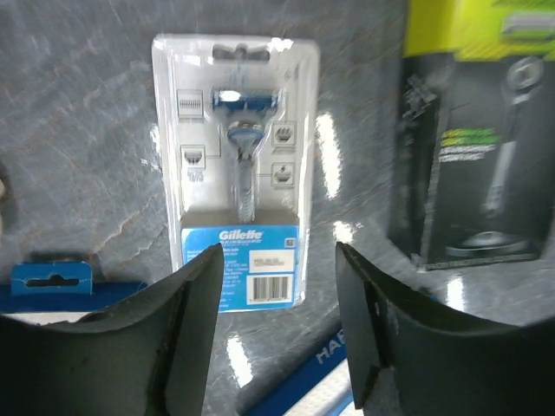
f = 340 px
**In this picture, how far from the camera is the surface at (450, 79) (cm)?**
18.6 cm.

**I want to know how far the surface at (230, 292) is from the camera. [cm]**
24.7 cm.

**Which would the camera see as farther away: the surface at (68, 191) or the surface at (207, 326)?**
The surface at (68, 191).

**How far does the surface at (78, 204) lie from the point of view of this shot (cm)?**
23.1 cm.

